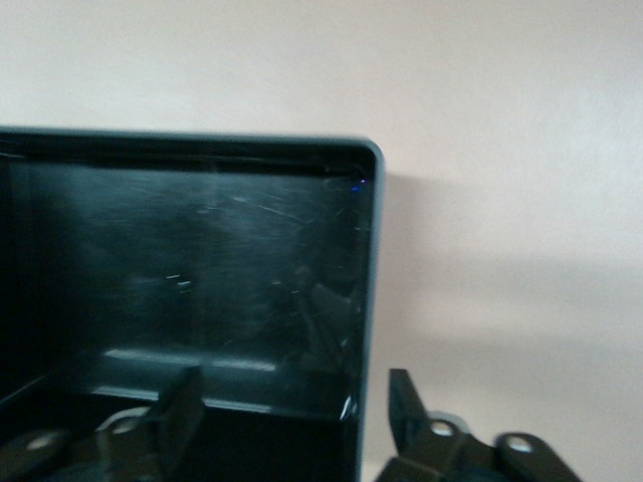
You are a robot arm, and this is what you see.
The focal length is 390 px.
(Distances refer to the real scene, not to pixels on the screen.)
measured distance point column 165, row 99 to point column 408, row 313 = 11 in
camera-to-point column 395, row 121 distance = 12 in
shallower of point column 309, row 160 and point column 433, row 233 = point column 309, row 160
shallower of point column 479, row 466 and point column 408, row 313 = point column 479, row 466
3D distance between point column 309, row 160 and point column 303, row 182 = 1 in
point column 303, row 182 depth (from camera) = 11 in
